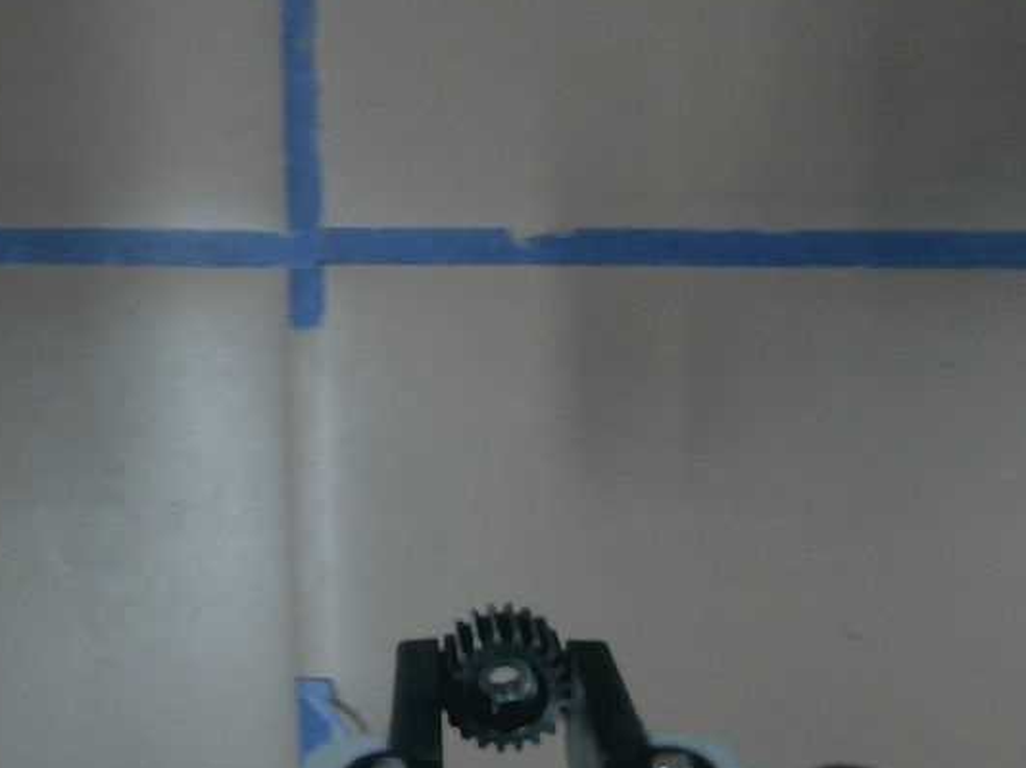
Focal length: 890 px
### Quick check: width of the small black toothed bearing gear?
Looks like 0.019 m.

